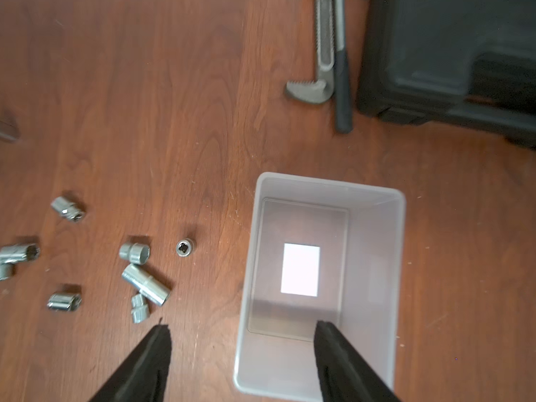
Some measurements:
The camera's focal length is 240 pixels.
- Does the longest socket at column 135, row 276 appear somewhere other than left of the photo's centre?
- No.
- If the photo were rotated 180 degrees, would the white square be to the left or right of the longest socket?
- Left.
